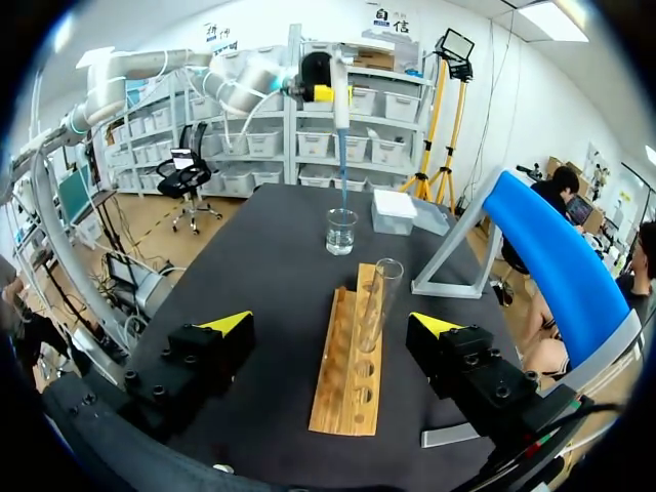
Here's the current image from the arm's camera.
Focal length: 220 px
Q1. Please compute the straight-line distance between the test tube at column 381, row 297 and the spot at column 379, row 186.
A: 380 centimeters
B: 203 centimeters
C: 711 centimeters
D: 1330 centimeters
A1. B

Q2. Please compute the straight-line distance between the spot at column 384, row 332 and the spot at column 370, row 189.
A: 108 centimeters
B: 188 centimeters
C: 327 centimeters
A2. B

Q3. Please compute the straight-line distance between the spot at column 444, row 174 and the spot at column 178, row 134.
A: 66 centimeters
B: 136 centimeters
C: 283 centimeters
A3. C

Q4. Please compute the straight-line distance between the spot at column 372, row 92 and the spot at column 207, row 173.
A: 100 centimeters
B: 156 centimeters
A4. B

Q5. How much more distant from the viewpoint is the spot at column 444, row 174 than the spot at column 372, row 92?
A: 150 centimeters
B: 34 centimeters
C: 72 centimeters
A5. B

